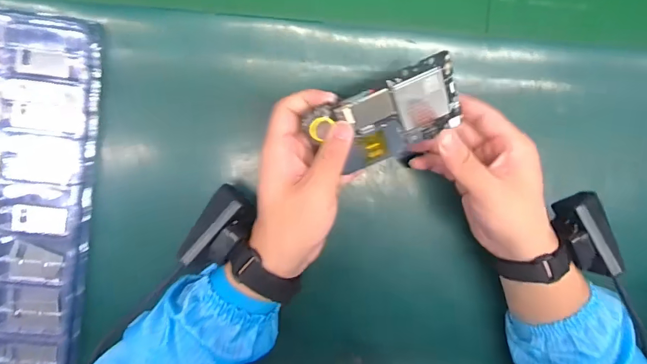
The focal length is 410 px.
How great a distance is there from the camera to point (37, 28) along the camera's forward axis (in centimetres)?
35.3

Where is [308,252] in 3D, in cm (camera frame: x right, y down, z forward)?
(-1.2, 5.6, 32.0)

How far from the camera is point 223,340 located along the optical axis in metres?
0.32

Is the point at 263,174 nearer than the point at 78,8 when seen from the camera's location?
Yes

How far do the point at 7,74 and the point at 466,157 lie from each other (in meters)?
0.40

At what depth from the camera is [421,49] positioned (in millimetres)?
384

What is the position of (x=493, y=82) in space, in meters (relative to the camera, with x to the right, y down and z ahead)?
(0.167, -0.098, 0.399)

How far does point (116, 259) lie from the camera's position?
402mm

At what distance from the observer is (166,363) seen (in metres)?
0.32

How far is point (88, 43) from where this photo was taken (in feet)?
1.17

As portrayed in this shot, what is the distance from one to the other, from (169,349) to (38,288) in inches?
6.45

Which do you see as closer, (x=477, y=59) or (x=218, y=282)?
(x=218, y=282)

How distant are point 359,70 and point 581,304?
0.28 metres

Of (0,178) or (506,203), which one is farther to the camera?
(0,178)

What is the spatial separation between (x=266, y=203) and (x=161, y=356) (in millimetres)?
148

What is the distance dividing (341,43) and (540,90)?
0.20 metres

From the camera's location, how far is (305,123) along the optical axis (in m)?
0.33

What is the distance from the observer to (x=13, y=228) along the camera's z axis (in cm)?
36.8

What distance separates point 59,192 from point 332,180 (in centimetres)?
25.7

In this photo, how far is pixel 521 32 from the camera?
0.41 meters

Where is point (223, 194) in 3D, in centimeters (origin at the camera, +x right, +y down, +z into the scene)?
(-8.2, 1.0, 33.3)
